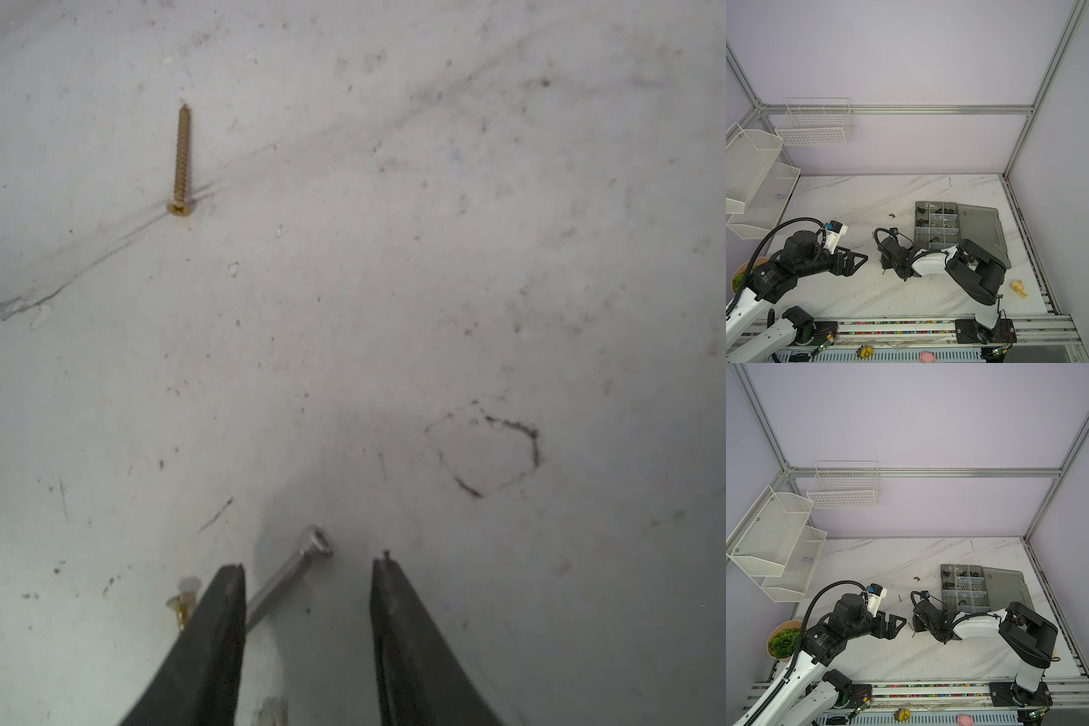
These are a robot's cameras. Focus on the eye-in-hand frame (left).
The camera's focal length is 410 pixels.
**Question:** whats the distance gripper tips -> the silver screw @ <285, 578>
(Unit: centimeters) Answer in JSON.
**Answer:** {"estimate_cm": 1.3}

